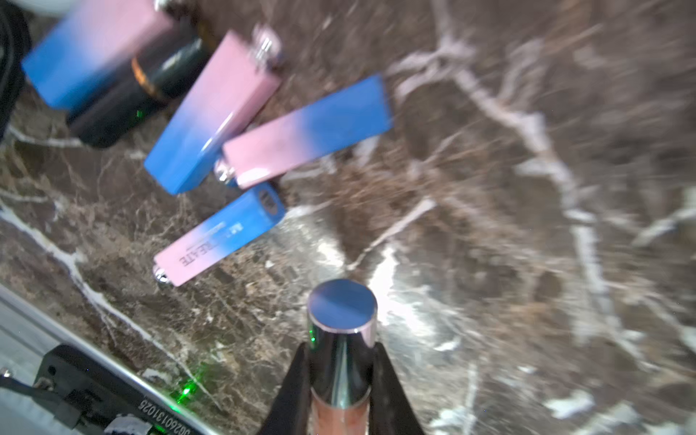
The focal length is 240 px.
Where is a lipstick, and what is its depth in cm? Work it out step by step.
Location: (252, 215)
Edge pixels: (206, 220), (228, 254)
Span in the image = √((228 − 206)² + (254 − 220)²) = 40 px
Physical span ≈ 1.9 cm
Depth = focal length × physical span ÷ span in the image = 240 × 1.9 ÷ 40 = 11.4 cm
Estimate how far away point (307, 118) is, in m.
0.10
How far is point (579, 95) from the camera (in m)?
0.10
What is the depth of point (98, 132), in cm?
11.1
